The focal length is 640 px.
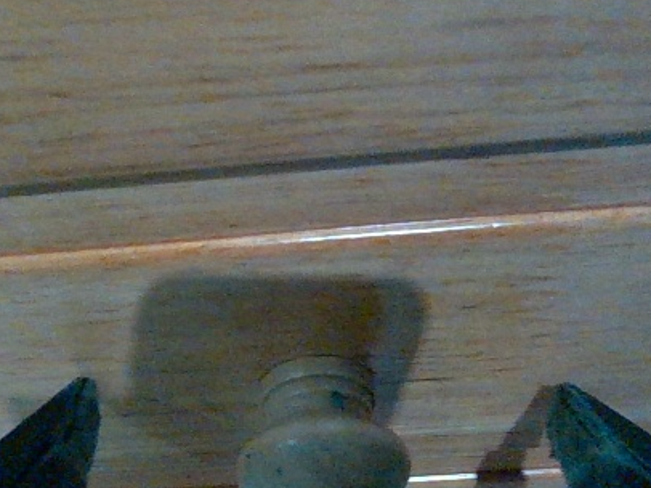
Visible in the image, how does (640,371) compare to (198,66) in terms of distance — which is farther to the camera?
(640,371)

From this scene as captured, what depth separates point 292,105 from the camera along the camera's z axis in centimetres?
7.0

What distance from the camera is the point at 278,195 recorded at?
0.077 m

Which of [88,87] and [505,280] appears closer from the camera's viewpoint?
[88,87]

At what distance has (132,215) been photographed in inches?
2.99

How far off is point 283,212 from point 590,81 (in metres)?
0.036

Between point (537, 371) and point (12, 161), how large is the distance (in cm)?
8.1

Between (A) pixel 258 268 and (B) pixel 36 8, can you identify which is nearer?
(B) pixel 36 8

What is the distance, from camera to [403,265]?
0.085m

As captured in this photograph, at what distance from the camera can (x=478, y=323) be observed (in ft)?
0.307

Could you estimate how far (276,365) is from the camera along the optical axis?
9.5cm

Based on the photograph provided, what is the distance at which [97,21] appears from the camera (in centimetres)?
6.3

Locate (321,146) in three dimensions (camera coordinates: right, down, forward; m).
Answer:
(-0.001, -0.011, 0.074)

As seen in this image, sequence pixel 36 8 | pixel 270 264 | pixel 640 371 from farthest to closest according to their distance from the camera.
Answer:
pixel 640 371 > pixel 270 264 > pixel 36 8

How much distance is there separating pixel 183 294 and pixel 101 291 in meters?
0.011

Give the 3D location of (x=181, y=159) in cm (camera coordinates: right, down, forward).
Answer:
(-1.7, -1.0, 7.3)

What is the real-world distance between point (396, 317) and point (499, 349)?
1.8 cm

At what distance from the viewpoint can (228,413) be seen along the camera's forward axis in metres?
0.104

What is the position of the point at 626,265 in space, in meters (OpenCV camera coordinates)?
(0.040, 0.003, 0.089)

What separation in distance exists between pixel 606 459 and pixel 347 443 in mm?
36

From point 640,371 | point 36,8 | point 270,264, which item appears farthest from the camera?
point 640,371

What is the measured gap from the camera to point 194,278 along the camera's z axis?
8.3cm

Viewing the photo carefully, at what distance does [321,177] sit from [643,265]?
0.151 ft
